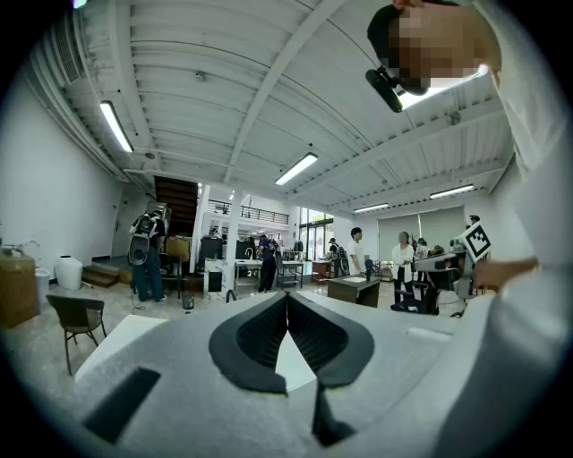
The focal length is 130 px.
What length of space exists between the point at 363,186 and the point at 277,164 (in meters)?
2.330

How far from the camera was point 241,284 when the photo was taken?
119.56 inches

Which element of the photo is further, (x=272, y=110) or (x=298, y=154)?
(x=298, y=154)

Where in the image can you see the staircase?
[175, 192]

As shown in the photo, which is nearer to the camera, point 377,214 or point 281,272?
point 281,272

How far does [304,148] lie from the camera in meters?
2.142

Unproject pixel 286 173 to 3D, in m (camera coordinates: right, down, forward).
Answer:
(-0.005, -1.004, 2.451)

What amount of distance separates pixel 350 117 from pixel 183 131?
254.8 centimetres

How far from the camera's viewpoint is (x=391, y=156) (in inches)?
78.00

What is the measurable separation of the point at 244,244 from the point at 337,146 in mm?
3097

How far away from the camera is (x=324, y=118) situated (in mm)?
1503

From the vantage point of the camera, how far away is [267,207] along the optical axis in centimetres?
542.8

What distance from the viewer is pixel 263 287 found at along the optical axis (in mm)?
2971

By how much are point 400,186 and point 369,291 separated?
2.922 m

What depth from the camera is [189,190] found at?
3262 millimetres

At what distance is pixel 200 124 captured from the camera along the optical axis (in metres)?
1.572

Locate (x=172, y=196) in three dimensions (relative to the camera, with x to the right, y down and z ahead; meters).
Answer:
(-3.268, -0.857, 3.162)

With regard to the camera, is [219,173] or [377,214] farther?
[377,214]
